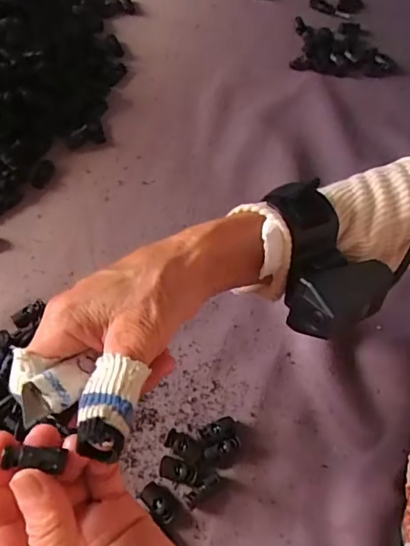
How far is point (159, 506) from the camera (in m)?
0.316
